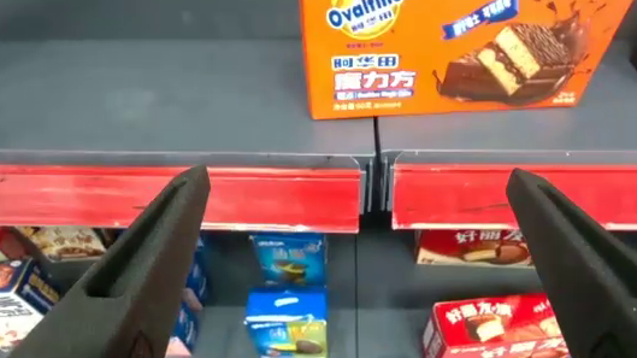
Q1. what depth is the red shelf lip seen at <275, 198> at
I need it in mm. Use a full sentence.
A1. In camera coordinates, the red shelf lip seen at <275, 198> has a depth of 241 mm.

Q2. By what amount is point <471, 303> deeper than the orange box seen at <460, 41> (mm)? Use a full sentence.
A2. Relative to the camera, point <471, 303> is deeper than the orange box seen at <460, 41> by 253 mm.

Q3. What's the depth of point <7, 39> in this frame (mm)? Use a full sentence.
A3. Point <7, 39> has a depth from the camera of 353 mm.

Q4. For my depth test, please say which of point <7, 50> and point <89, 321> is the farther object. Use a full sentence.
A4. Out of point <7, 50> and point <89, 321>, the one further from the camera is point <7, 50>.

